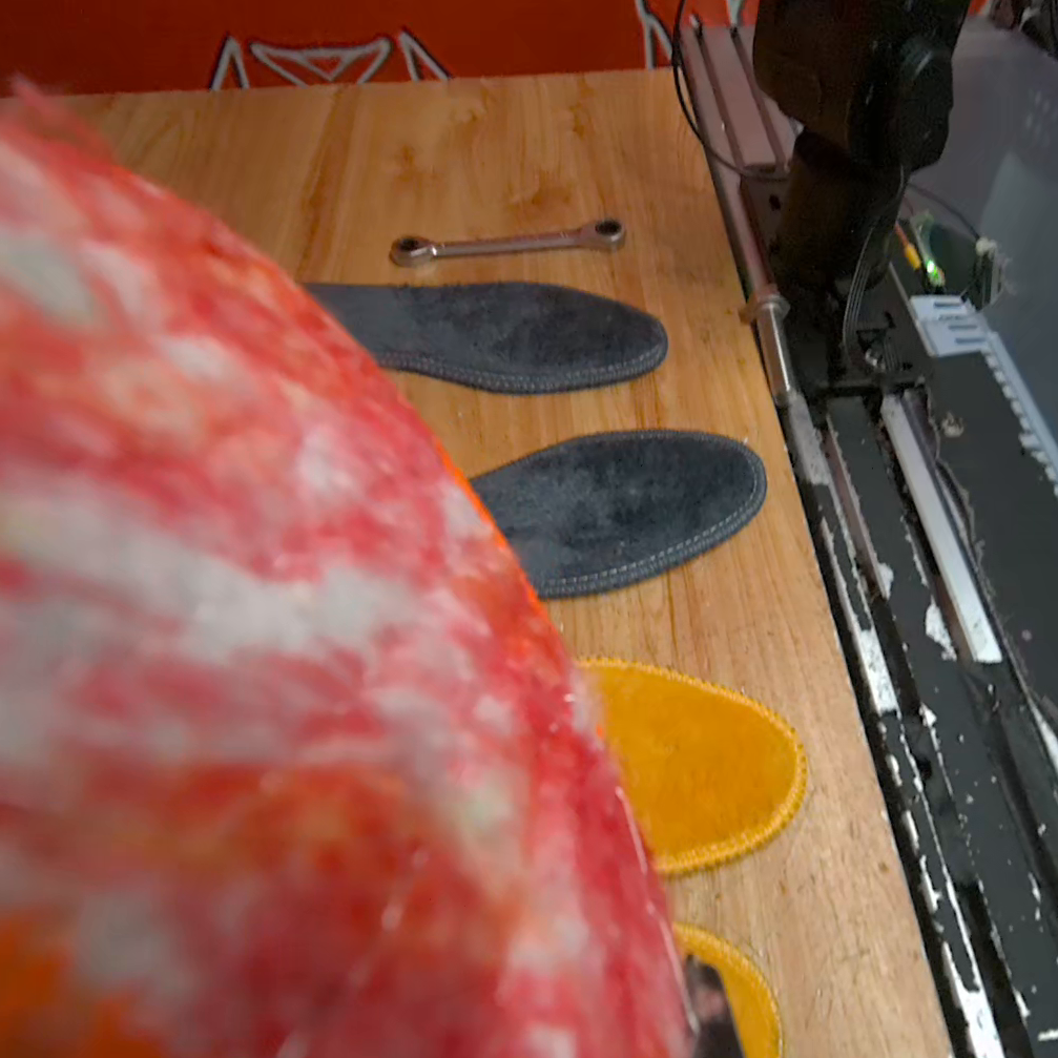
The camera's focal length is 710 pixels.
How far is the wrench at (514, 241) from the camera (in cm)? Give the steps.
Physical span ≈ 14.1 cm
Endpoints: (390, 252), (625, 233)
Apparent span = sqrt((625 - 390)^2 + (252 - 233)^2) = 236 px
Depth = focal length * physical span / apparent span = 710 * 14.1 / 236 = 42.4 cm
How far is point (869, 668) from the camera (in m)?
0.294
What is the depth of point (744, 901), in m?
0.245
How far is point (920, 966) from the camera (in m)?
0.235
